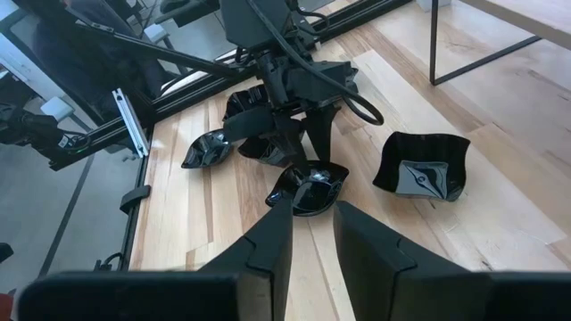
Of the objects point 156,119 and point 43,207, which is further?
point 43,207

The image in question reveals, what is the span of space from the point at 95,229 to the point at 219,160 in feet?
5.691

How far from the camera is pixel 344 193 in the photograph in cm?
36.9

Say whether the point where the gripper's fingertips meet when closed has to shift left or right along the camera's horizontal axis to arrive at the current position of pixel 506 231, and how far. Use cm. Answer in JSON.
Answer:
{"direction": "right", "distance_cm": 20.3}

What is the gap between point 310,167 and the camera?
1.257ft

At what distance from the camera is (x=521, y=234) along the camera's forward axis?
27.0 cm

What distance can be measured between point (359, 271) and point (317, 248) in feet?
0.873

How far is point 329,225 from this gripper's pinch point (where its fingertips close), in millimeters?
250

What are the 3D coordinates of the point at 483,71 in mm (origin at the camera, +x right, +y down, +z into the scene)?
(286, -130, 414)

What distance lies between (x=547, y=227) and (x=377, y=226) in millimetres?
290

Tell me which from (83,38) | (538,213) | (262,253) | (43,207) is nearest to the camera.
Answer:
(262,253)

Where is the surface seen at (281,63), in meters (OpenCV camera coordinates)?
(-0.004, -0.112, 0.329)

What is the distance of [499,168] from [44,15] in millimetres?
714

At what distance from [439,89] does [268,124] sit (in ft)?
0.895

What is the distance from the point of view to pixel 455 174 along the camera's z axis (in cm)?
31.0

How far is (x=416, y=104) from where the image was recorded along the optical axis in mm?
421

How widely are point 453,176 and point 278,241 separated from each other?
12.01 inches

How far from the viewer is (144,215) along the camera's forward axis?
0.481 metres

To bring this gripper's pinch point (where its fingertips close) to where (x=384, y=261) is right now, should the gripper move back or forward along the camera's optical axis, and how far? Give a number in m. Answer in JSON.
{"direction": "back", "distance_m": 0.045}

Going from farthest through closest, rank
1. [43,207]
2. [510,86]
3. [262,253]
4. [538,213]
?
[43,207] → [510,86] → [538,213] → [262,253]

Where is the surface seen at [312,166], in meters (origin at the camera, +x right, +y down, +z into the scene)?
(0.036, 0.006, 0.384)

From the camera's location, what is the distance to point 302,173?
37.4cm

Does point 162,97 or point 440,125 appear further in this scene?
point 162,97

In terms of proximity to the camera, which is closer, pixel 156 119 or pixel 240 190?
pixel 240 190

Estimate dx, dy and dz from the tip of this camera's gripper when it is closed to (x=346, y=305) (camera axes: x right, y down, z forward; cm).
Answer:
(5.0, 12.4, 17.7)

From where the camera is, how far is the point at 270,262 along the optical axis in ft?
0.202

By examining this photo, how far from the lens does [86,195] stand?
2071mm
